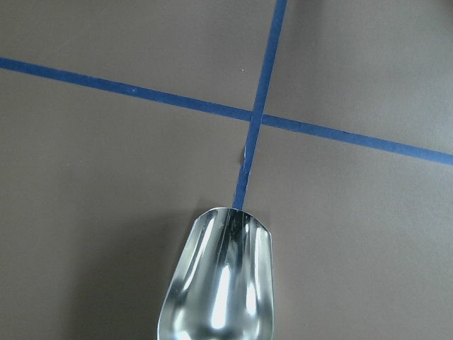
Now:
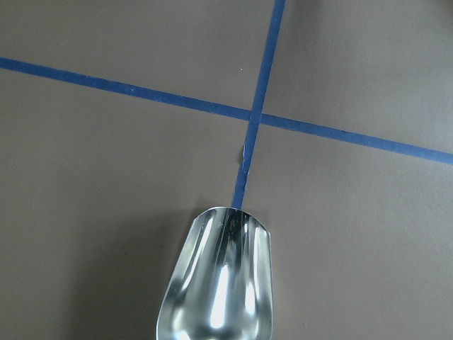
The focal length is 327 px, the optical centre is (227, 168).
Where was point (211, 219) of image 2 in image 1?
[213, 219]
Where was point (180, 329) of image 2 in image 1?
[181, 329]
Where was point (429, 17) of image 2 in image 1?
[431, 18]
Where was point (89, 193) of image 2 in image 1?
[90, 194]
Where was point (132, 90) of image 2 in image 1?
[133, 90]
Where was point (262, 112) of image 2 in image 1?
[264, 113]
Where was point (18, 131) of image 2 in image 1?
[19, 131]
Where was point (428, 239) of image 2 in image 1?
[429, 240]
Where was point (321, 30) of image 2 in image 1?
[322, 30]
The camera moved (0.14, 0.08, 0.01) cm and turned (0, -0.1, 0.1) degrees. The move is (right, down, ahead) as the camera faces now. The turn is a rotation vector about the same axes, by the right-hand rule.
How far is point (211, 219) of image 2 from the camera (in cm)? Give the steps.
In image 1: (213, 219)
Lens distortion: small
Corrected for the turn = (213, 219) rotated by (0, 0.1, -0.1) degrees = (214, 219)
Parallax in x = 214 - 211 = 3 px, too small to triangulate
Depth ~ 29.9 cm
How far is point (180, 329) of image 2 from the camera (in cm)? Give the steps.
In image 1: (181, 329)
Lens distortion: small
Corrected for the turn = (181, 329) rotated by (0, 0.1, -0.1) degrees = (182, 329)
Parallax in x = 182 - 180 = 2 px, too small to triangulate
Depth ~ 27.7 cm
